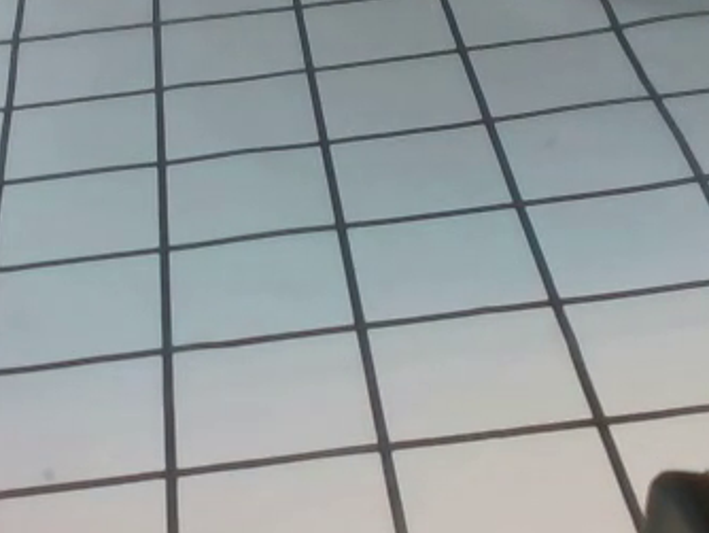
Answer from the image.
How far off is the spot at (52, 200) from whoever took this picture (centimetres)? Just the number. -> 36.5
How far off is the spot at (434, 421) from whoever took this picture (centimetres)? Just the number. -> 29.6
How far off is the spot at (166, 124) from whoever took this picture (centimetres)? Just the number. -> 39.1
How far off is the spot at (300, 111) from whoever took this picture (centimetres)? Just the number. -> 39.3
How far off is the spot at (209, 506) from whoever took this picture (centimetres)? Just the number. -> 28.0
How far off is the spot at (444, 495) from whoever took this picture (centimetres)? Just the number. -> 28.0
